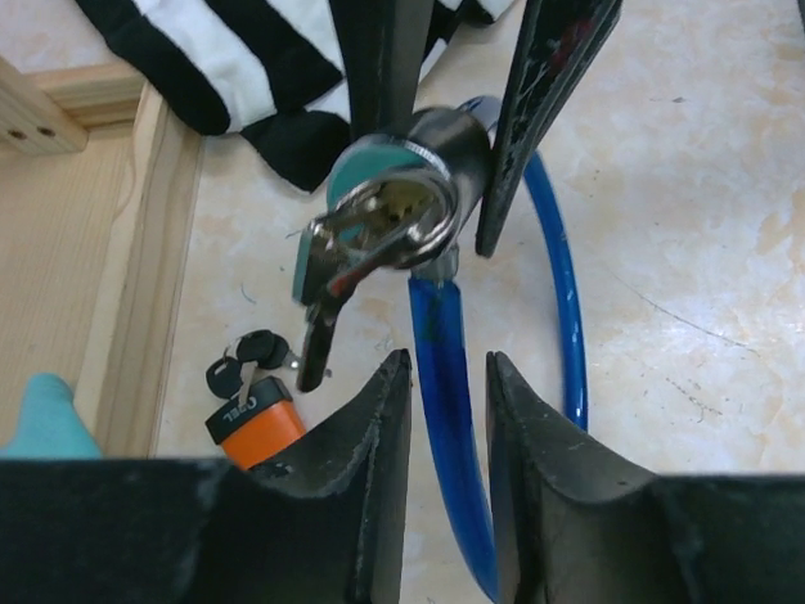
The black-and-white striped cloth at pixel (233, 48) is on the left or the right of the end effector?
Left, that's it.

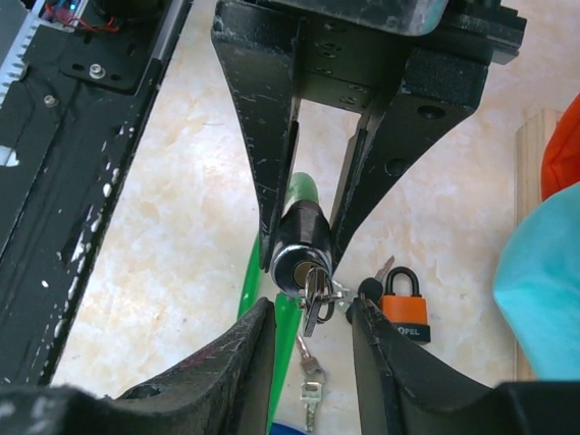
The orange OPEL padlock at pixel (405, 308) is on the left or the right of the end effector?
Right, that's it.

